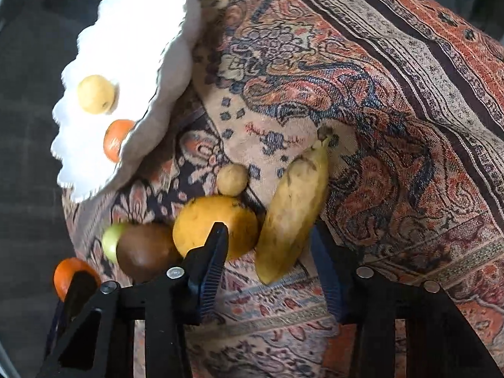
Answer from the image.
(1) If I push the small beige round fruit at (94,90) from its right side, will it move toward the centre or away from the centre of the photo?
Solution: away from the centre
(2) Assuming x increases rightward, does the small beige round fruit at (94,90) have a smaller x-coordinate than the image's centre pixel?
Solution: yes
